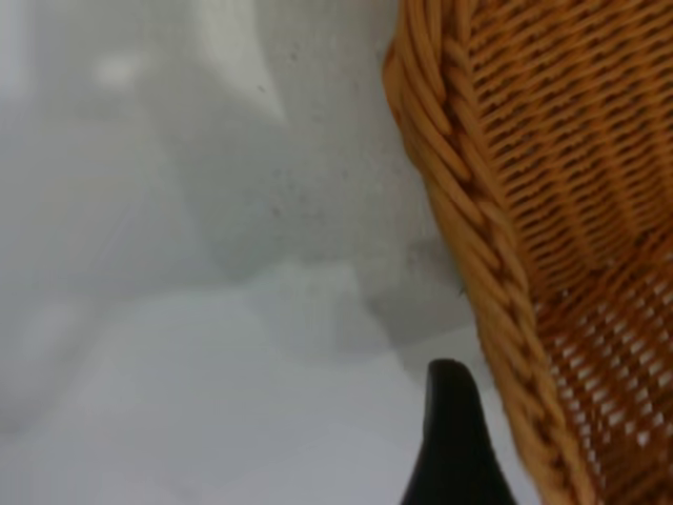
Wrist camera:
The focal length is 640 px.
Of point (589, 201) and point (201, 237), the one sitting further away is point (589, 201).
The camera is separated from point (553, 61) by twenty-three centimetres.
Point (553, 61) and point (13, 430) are twenty-three centimetres apart.
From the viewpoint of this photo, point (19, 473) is twenty-three centimetres away.
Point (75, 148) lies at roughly twenty centimetres from the camera.
